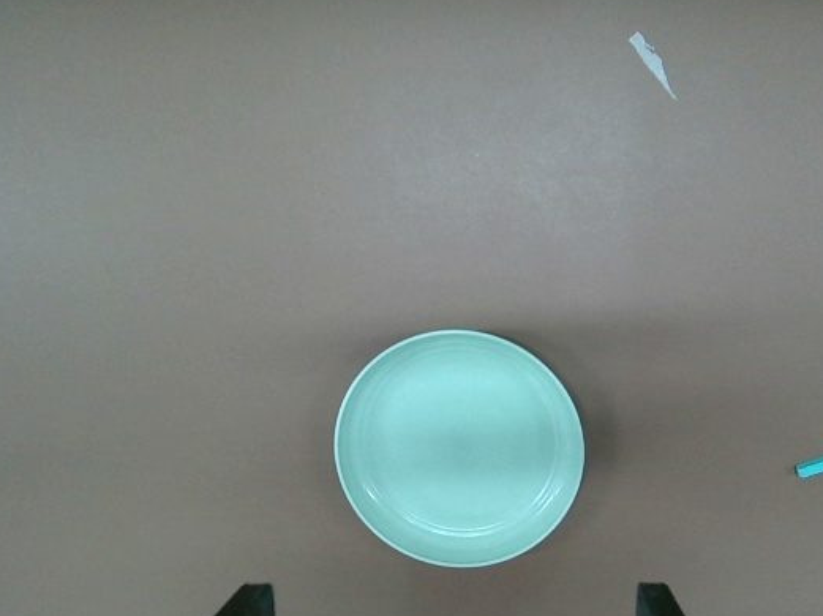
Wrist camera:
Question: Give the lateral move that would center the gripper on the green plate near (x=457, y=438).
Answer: 0.9 inches left

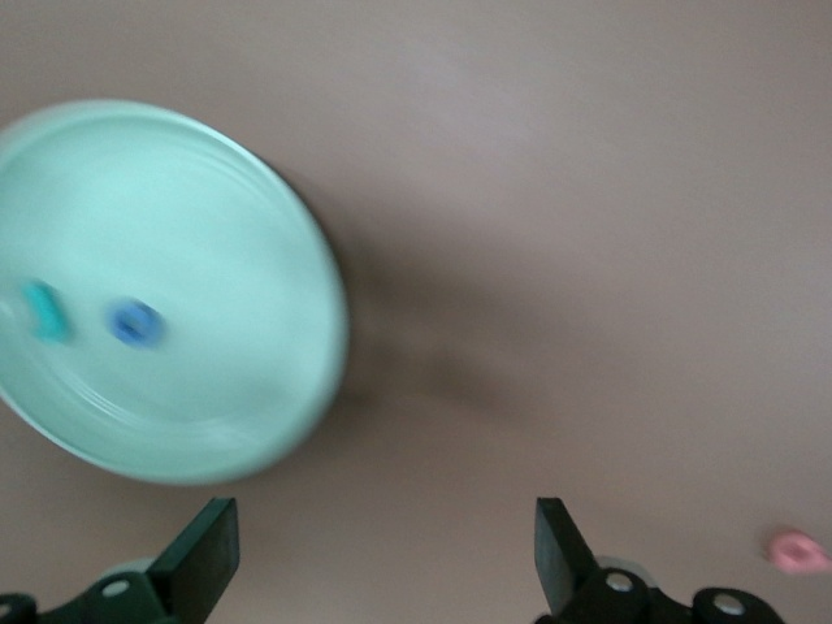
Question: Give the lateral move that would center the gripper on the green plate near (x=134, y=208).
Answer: 5.5 inches left

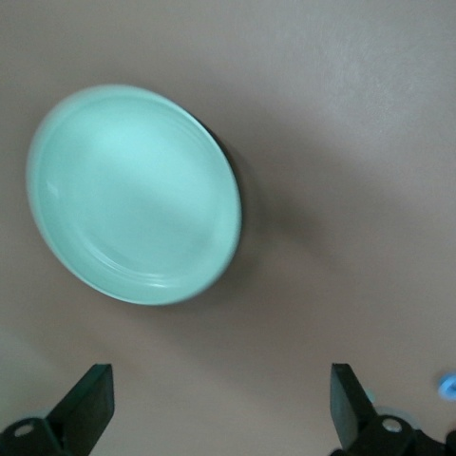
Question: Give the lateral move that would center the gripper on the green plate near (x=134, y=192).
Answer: 3.7 inches left

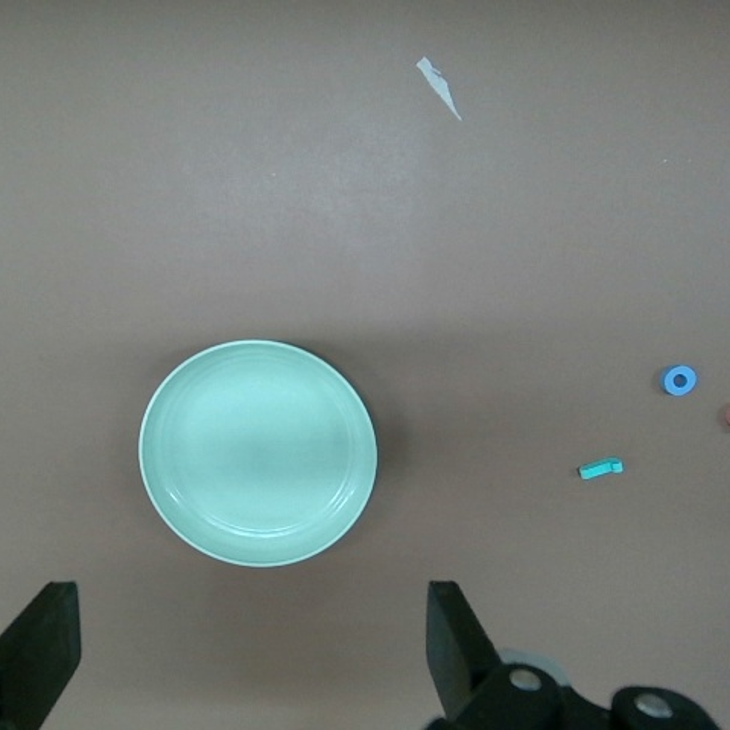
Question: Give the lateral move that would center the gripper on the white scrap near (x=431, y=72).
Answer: 4.6 inches right

